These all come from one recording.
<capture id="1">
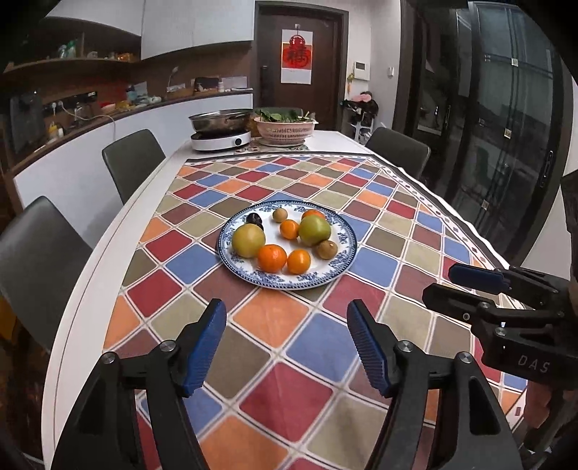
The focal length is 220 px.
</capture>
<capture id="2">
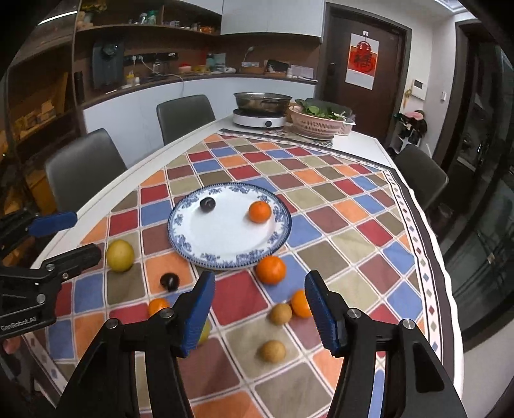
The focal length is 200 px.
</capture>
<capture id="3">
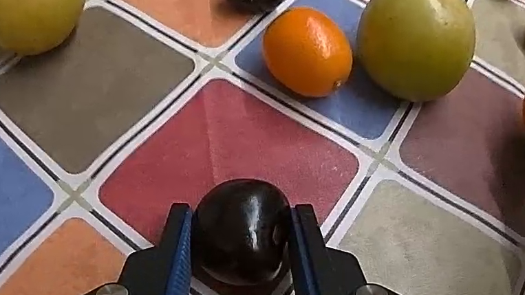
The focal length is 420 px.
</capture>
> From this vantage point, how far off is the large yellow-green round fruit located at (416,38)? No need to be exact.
5 inches.
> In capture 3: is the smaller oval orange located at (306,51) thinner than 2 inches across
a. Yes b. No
a
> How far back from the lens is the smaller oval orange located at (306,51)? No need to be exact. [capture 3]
6 inches.
